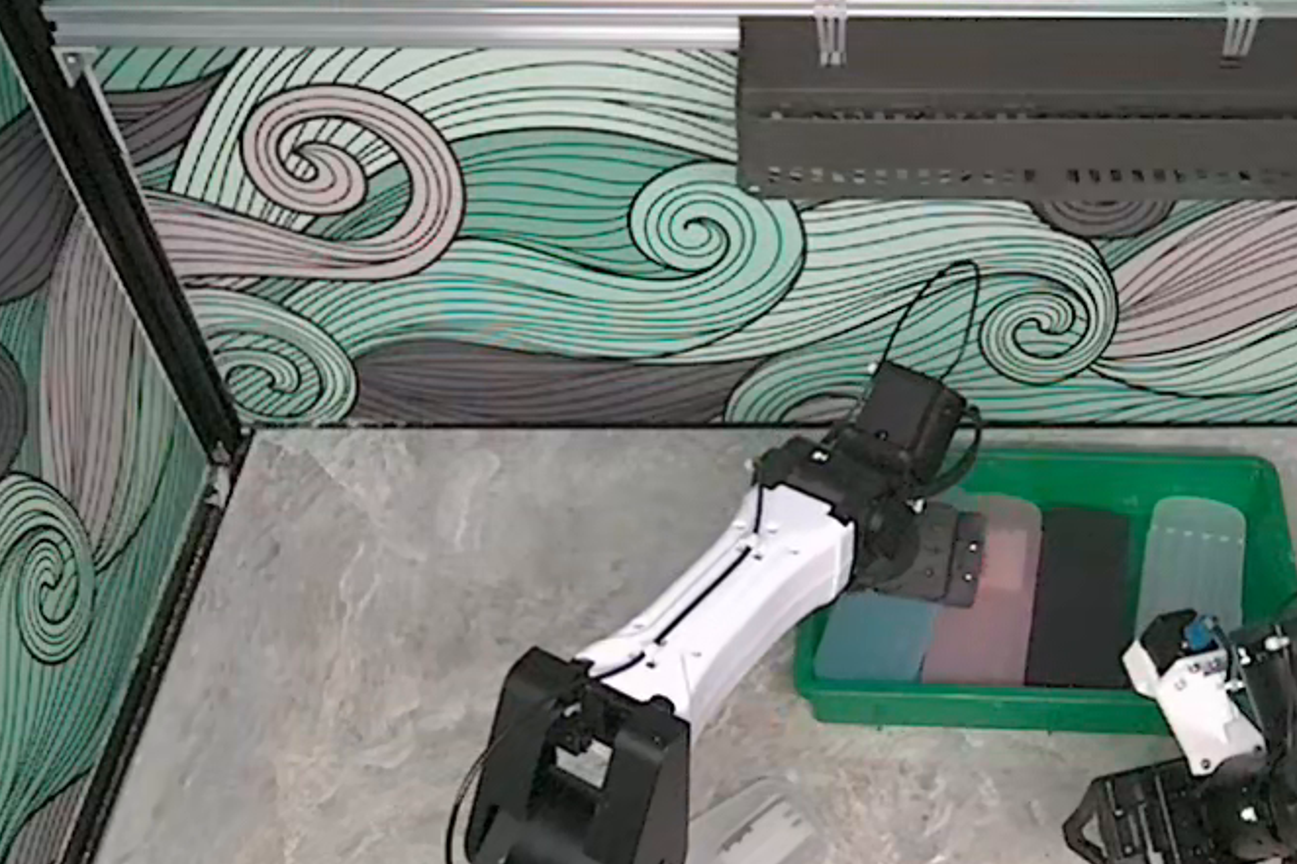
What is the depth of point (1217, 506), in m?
1.153
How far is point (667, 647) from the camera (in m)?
0.686
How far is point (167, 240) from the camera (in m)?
1.132
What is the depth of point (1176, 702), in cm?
81.5
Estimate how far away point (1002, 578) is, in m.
1.107
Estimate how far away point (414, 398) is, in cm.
126.0
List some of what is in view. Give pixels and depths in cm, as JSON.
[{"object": "black pencil case", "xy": [1082, 594], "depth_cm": 110.6}]
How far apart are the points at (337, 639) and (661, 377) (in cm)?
34.4
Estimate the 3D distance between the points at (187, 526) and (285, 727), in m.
0.292
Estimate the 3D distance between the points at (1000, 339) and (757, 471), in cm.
47.9
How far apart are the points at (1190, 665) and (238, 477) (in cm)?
83.0
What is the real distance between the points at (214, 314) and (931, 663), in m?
0.662
